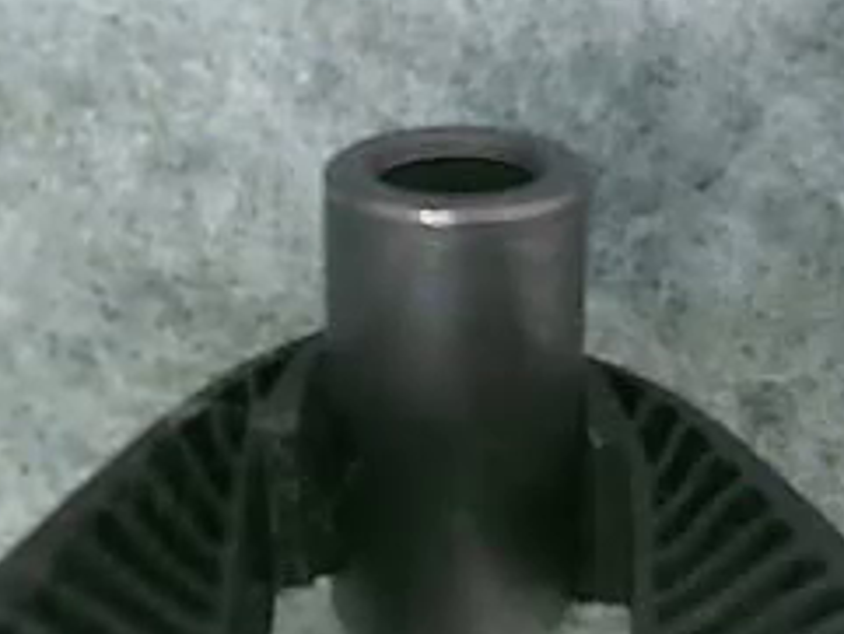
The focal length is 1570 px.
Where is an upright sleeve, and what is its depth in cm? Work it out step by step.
Pixel: (453, 302)
Opposite edges: (327, 395), (583, 395)
Apparent span = 583 − 327 = 256 px
Actual span ≈ 1.9 cm
Depth = focal length × actual span ÷ apparent span = 1570 × 1.9 ÷ 256 = 11.7 cm
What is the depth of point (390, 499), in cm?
11.3
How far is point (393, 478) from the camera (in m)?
0.11
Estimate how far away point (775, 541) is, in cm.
10.5
